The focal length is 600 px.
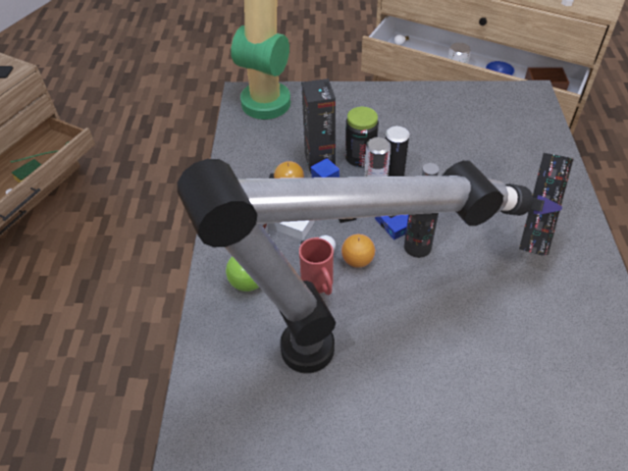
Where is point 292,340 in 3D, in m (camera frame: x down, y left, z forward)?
(0.189, 0.038, 1.085)

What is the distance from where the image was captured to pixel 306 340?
1.026 meters

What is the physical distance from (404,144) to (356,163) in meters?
0.152

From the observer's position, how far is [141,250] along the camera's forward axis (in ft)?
7.523

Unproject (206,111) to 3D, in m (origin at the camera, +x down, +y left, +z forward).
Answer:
(-0.579, 0.501, 2.833)

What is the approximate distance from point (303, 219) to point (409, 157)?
727 millimetres

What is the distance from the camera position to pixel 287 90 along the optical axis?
161.2 centimetres

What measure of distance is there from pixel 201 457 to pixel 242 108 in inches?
36.29

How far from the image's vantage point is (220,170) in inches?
29.74

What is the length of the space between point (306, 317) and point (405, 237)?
0.365m

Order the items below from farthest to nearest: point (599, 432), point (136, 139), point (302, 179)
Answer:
point (136, 139) > point (599, 432) > point (302, 179)

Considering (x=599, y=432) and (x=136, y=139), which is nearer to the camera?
(x=599, y=432)

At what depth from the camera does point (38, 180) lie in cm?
218.7

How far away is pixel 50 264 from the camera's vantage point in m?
2.261

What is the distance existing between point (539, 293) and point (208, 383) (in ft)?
2.209

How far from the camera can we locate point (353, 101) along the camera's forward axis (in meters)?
1.633

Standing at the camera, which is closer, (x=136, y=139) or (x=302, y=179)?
(x=302, y=179)

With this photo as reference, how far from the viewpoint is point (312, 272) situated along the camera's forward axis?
1.173 meters

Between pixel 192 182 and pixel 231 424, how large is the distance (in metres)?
0.498

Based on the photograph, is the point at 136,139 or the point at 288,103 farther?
the point at 136,139

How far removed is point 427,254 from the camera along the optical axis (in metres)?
1.278

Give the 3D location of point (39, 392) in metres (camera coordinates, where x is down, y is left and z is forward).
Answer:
(0.492, 0.863, 1.928)

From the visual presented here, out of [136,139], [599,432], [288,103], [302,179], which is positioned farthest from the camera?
[136,139]
